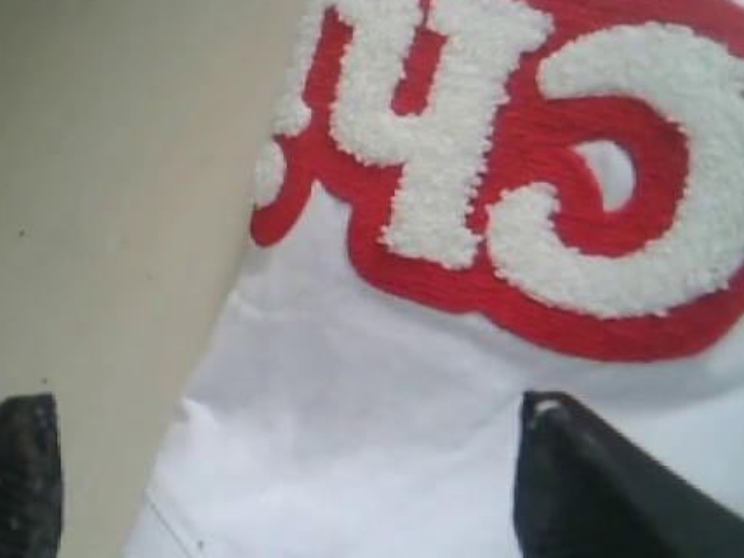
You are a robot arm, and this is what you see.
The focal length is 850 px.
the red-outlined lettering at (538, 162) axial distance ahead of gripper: 113 millimetres
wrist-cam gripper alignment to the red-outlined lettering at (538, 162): right: 65 millimetres, then up: 10 millimetres
